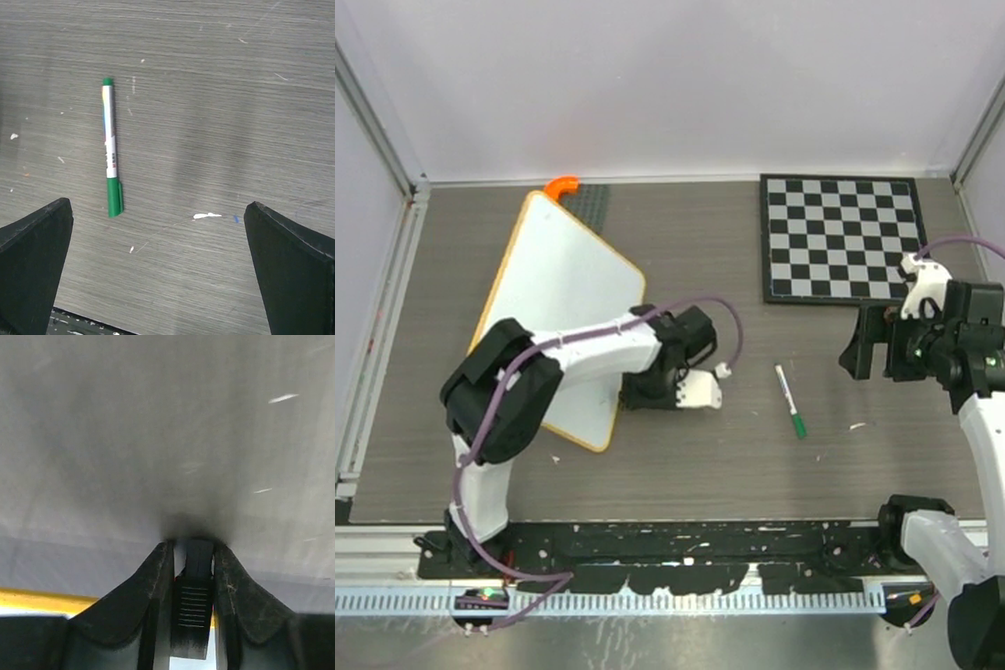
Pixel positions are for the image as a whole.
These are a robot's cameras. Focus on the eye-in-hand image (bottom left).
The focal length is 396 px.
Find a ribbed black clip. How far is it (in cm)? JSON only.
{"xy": [193, 602], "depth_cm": 12.8}
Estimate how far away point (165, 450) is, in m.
0.105
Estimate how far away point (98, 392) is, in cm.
9.0
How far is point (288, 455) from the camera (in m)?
0.104
